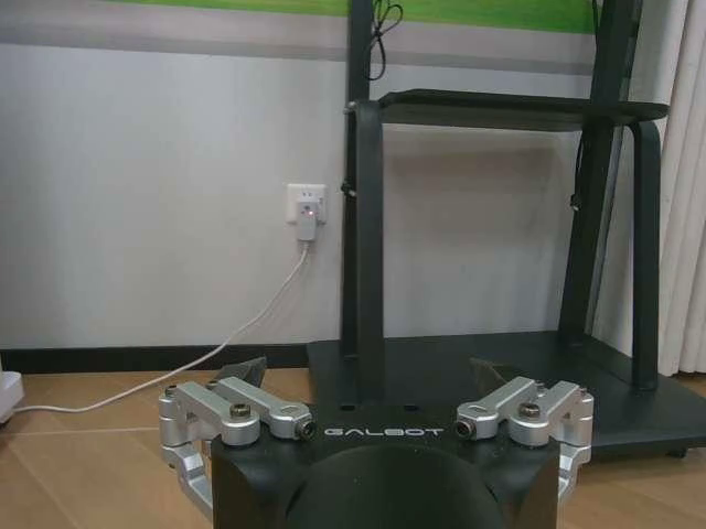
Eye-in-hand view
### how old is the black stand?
Can't tell the stand's age from a photo.

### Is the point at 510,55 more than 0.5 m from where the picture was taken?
yes

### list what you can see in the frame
A black gripper with silver linkages, a black metal stand with a shelf, a wall outlet with a plug and white cable, a curtain, a white wall and a tan floor.

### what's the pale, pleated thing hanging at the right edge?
That looks like a curtain.

